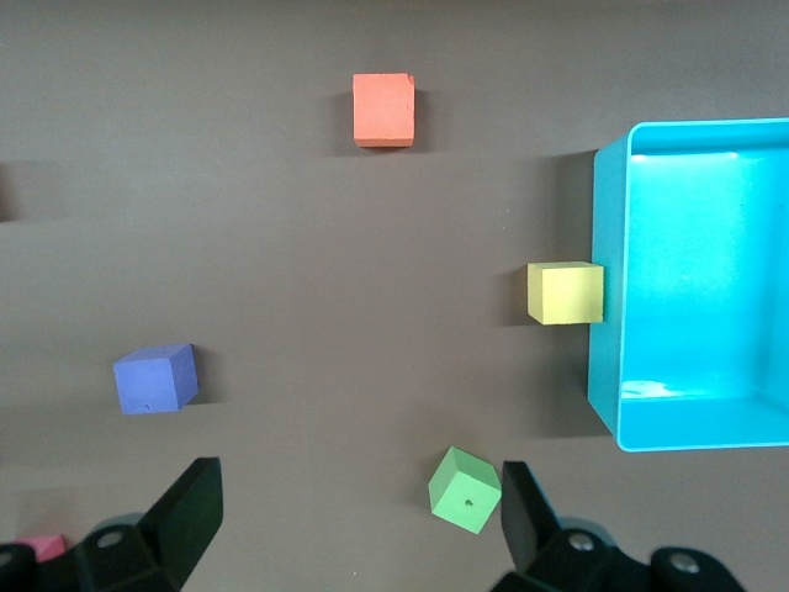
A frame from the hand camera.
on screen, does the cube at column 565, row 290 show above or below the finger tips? Above
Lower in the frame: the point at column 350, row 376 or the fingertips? The fingertips
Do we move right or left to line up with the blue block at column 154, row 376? Left
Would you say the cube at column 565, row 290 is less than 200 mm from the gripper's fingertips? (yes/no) No
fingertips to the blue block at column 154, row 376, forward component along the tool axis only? 34.1 cm
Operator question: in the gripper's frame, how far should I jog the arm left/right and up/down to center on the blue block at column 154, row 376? Left 24.6 cm and down 6.4 cm
